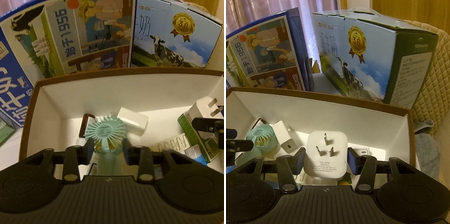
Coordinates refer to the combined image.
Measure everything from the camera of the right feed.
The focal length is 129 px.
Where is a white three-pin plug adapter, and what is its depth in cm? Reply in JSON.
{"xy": [326, 155], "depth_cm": 12.6}
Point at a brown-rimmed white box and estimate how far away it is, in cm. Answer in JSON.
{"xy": [319, 99], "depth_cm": 17.4}
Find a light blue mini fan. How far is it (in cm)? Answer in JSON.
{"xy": [262, 137], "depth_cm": 22.6}
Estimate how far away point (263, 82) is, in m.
0.244
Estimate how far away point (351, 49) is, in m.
0.187
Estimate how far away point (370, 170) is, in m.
0.072
